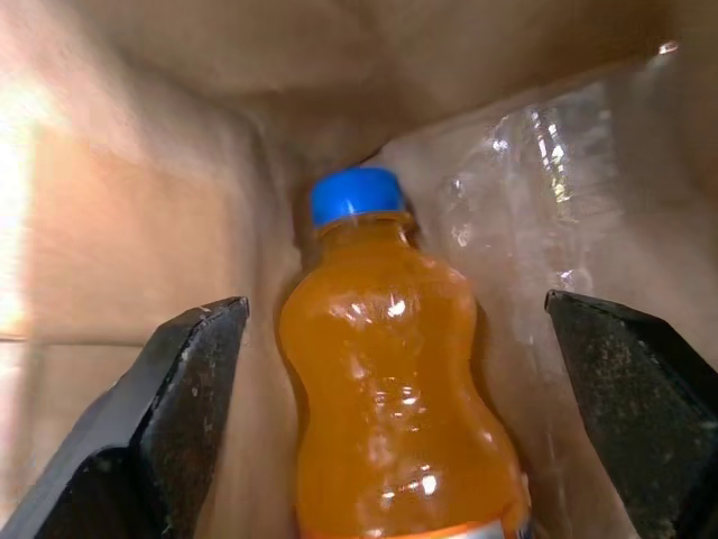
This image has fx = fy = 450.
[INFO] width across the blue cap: 0.015 metres
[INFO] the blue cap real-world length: 0.027 metres
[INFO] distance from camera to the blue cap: 0.129 metres
